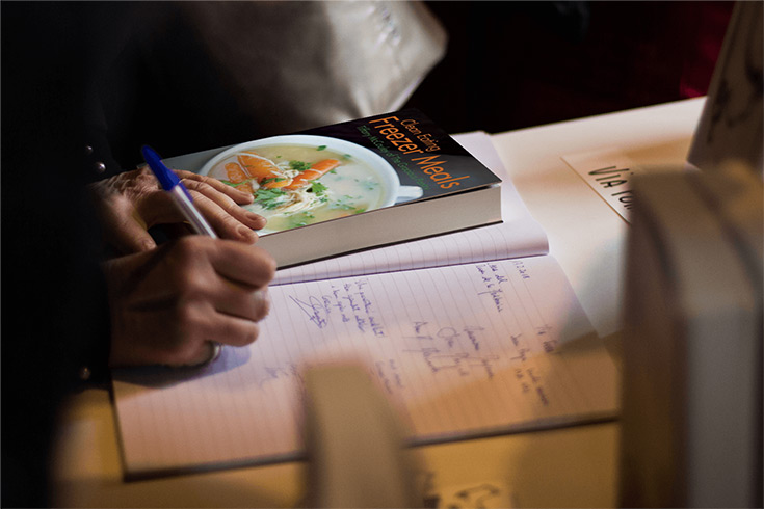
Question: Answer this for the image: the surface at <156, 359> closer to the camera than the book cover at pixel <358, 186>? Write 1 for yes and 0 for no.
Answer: 1

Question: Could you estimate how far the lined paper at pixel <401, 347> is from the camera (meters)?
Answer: 0.59 meters

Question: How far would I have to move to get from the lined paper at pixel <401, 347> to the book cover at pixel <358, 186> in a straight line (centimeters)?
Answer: 12 centimeters

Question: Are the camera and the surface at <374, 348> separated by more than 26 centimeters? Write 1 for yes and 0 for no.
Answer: 1

